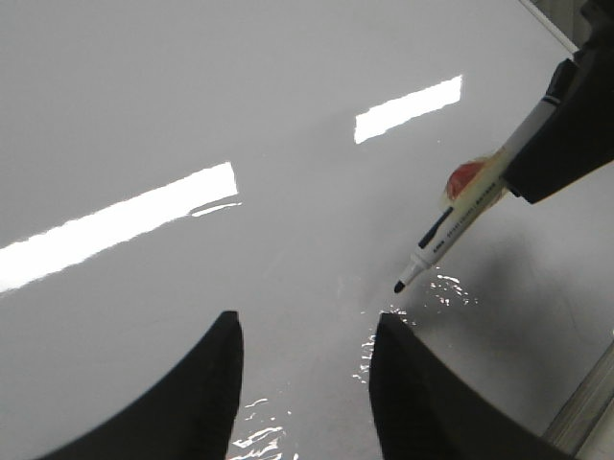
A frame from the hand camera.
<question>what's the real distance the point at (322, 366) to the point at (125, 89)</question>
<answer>0.214 m</answer>
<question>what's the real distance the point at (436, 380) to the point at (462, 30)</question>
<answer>0.514 m</answer>
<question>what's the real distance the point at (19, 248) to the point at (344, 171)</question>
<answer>0.211 m</answer>
